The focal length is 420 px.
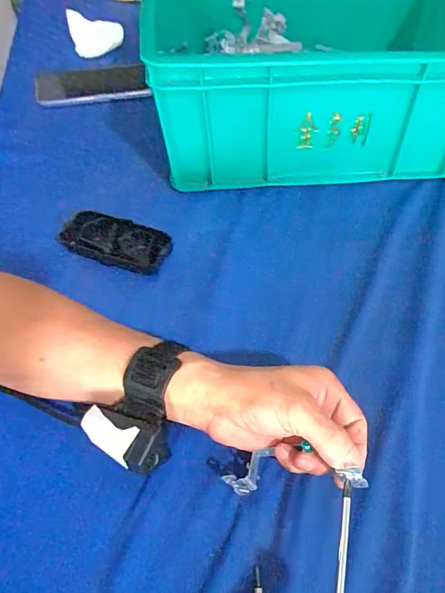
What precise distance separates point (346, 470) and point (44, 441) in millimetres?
355

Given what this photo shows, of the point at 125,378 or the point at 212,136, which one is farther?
the point at 212,136

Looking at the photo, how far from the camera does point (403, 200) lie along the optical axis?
534mm

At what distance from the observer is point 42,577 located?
0.381 metres

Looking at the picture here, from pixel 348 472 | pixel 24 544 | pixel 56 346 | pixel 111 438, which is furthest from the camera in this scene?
pixel 24 544

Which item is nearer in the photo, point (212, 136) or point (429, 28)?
point (212, 136)

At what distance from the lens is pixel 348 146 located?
52.3 cm

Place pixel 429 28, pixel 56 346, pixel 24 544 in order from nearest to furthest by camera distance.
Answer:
1. pixel 56 346
2. pixel 24 544
3. pixel 429 28

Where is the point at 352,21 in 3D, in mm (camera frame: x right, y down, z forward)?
(202, -401, 687)

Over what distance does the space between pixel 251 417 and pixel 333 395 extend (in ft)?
0.217

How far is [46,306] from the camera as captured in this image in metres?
0.370

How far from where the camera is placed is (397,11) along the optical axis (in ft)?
2.188

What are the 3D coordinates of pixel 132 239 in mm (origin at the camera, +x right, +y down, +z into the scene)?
(-92, -54, 486)

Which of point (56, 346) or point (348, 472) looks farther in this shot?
point (56, 346)

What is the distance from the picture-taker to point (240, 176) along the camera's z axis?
1.794 ft

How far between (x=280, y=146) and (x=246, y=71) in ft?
0.298

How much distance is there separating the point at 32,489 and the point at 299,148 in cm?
48.3

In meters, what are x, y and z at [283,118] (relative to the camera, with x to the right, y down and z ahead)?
(0.072, -0.188, 0.494)

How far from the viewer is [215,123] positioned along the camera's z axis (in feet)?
1.640

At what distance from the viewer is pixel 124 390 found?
1.071 ft

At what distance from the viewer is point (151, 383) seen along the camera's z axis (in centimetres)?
31.3

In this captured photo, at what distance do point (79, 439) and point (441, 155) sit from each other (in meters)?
0.554

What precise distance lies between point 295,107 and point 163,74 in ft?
0.447
